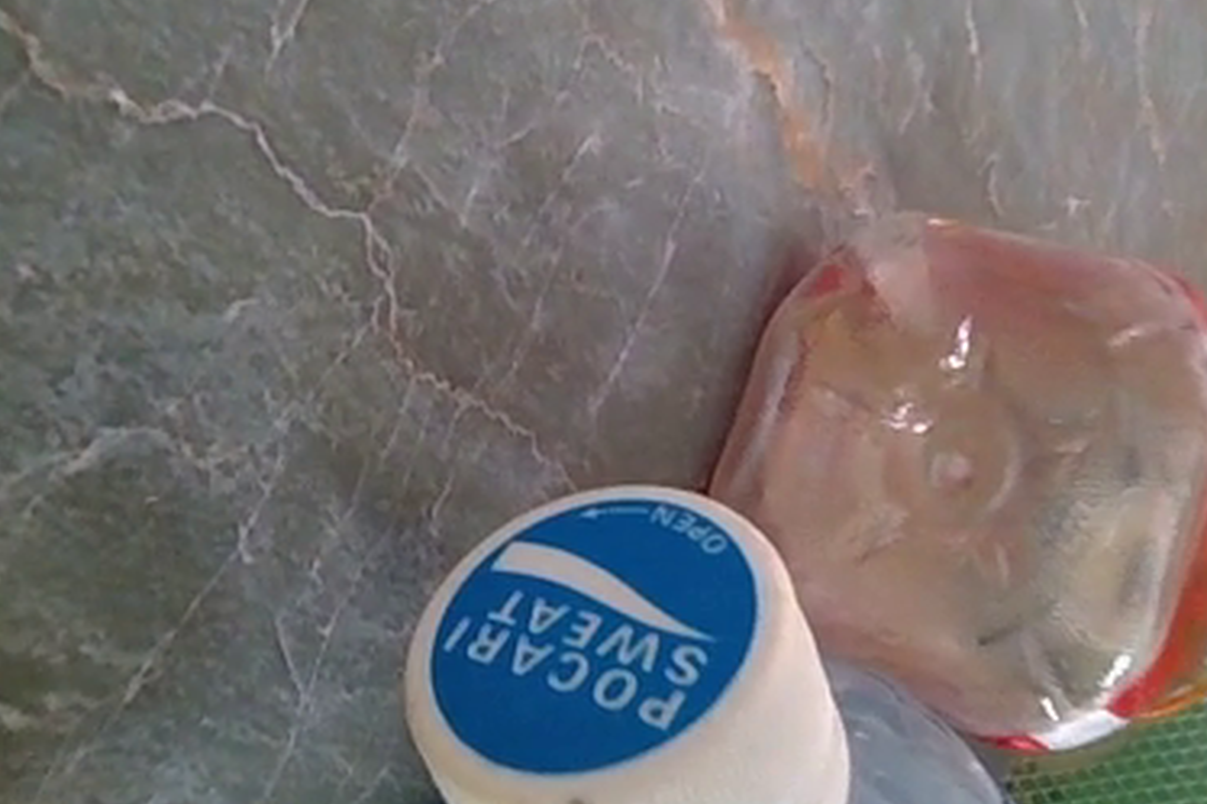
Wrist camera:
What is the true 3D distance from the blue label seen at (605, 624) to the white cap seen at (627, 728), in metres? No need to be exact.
0.01 m

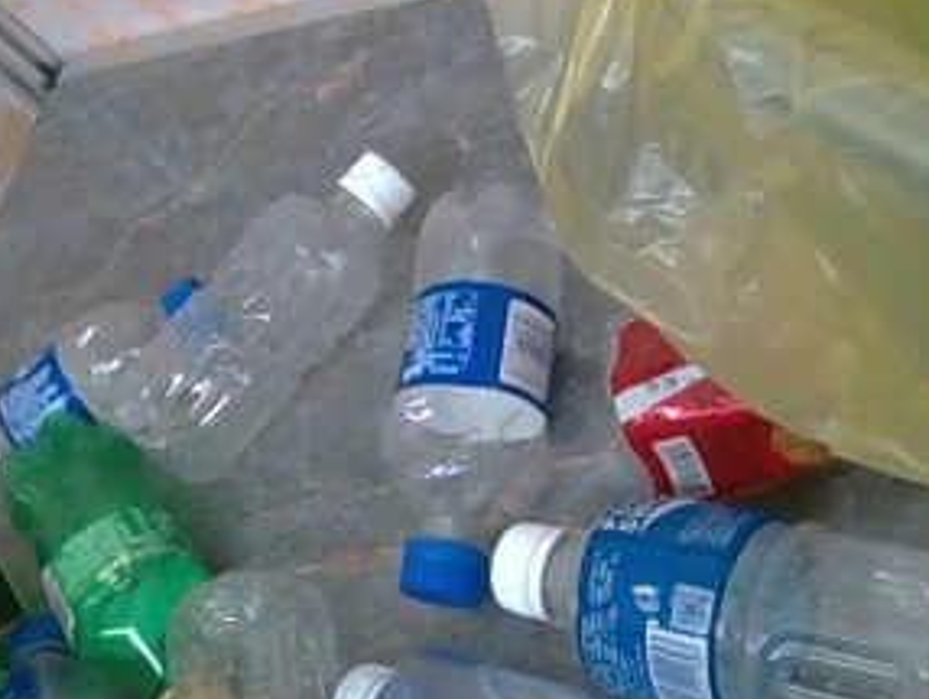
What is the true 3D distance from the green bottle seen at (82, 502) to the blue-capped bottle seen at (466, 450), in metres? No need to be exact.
0.18 m

